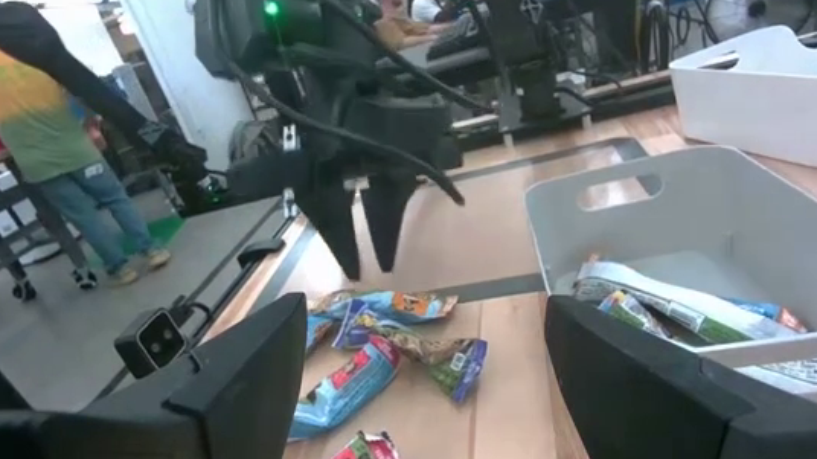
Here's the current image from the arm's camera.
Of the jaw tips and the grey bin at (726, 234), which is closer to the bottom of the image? the jaw tips
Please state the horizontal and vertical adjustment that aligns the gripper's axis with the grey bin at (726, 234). 23.2 cm to the right, 7.0 cm down
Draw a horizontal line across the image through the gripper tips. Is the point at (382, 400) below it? yes
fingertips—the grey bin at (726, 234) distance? 33.1 cm
